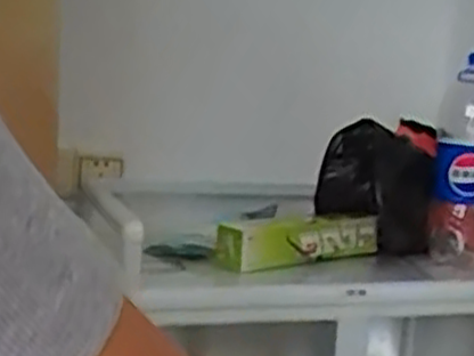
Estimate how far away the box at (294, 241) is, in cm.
128.6
